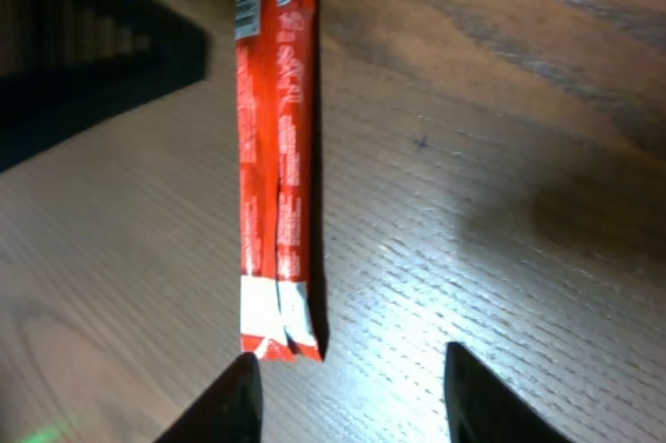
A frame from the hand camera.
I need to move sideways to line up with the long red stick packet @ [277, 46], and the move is 21 millimeters to the left.
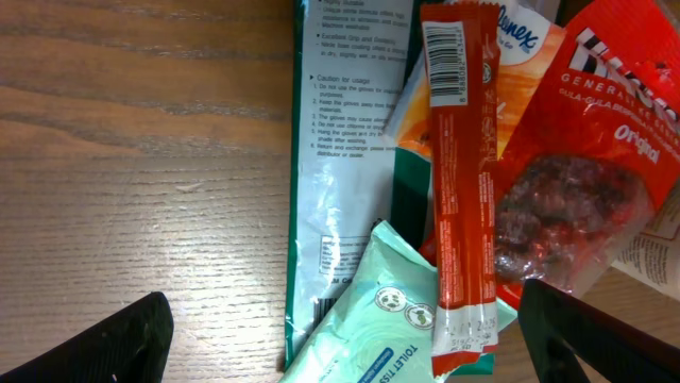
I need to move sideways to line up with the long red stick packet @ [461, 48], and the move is 49 millimeters to the right.
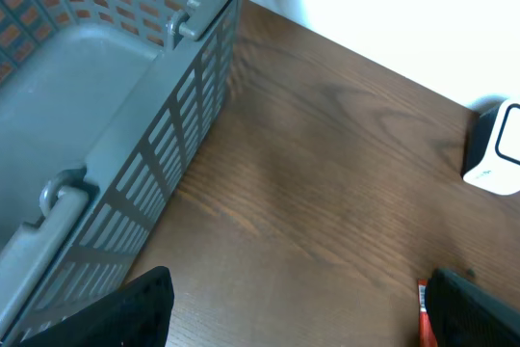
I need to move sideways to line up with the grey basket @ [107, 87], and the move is 254 millimeters to the left.
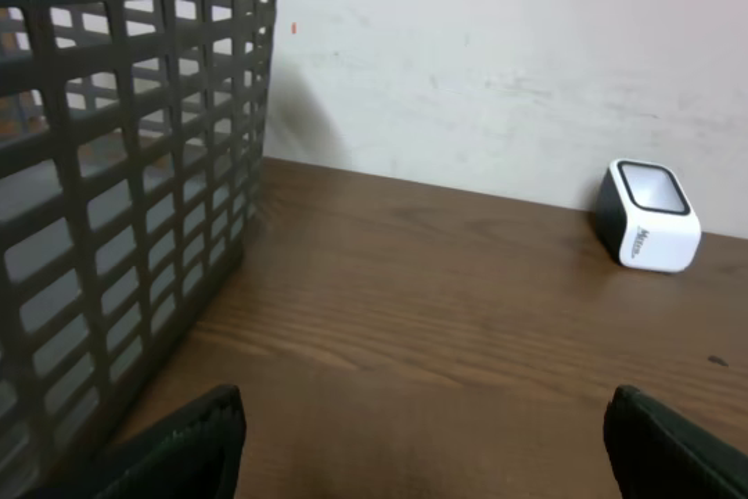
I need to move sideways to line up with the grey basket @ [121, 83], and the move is 118 millimeters to the left.
